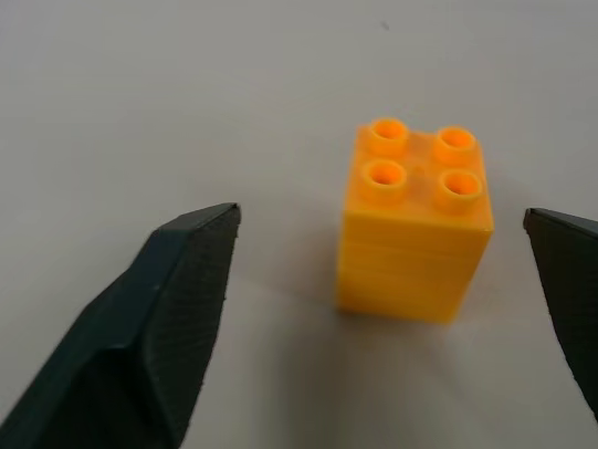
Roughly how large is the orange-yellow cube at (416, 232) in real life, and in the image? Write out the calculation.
Actual span ~ 5.3 cm
Edge pixels: (405, 319), (430, 132)
Span in the image = sqrt((430 - 405)**2 + (319 - 132)**2) = 189 px
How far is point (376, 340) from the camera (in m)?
0.119
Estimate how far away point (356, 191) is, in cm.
10.5
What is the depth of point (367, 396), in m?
0.108
